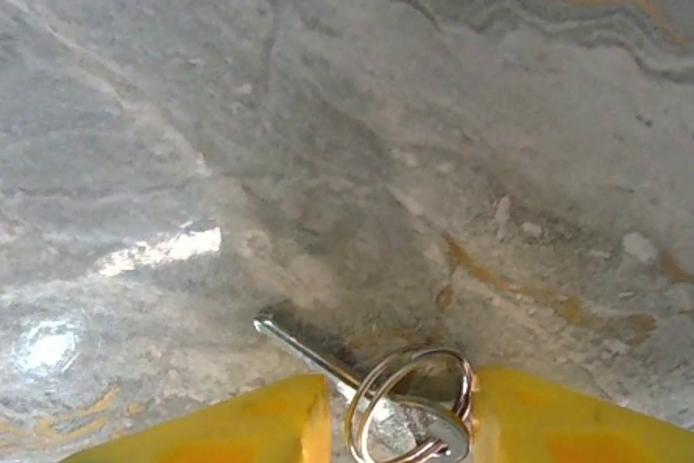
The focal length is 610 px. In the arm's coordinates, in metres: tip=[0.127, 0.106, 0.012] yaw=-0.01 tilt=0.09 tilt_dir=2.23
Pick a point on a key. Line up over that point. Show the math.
Key: pixel (418, 427)
Spot straight below the gripper: (404, 390)
Gap right in the picture ≈ 0.002 m
Gap up in the picture ≈ -0.008 m
Picture right, in the arm's axes = (cos(yaw), sin(yaw)) = (cos(-0.01), sin(-0.01)) = (1.000, -0.010)
Picture up, in the arm's axes = (-sin(yaw), cos(yaw)) = (0.010, 1.000)
Move = gap right · picture right + gap up · picture up = 0.002 · (1.000, -0.010) + (-0.008) · (0.010, 1.000) = (0.002, -0.008) m
New position = tip + move = (0.127, 0.106) + (0.002, -0.008) = (0.129, 0.098) m
Distance to move = √(0.002² + (-0.008)²) = 0.008 m
Lined up already (within 0.02 m)? 0.008 < 0.02, so yes
